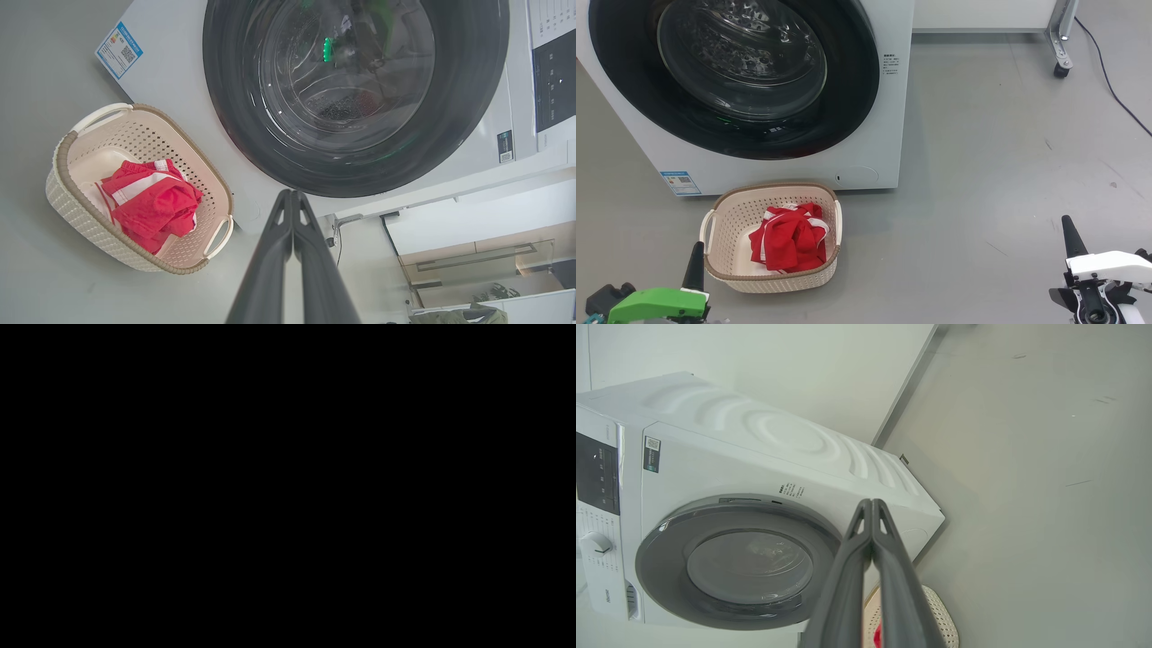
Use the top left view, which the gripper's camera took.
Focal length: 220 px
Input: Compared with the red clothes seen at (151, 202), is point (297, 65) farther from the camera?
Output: Yes
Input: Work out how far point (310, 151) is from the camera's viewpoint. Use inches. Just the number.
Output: 18.2
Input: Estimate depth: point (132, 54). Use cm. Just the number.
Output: 42.8
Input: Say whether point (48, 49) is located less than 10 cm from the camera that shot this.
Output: No
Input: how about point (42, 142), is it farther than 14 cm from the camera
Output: Yes
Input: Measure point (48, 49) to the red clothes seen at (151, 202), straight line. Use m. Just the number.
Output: 0.329
